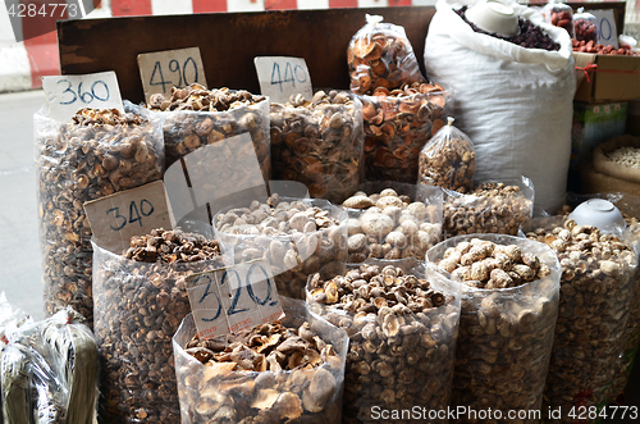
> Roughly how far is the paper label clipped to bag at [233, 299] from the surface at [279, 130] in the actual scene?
~0.56 m
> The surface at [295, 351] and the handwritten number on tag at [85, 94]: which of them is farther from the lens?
The handwritten number on tag at [85, 94]
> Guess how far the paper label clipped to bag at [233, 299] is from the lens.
~1.53 m
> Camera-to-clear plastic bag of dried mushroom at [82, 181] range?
~1.65 m
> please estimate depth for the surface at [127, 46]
~1.97 m
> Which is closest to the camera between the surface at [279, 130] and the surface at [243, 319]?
The surface at [243, 319]
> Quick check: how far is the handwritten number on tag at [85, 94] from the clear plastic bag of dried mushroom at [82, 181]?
~0.30 m
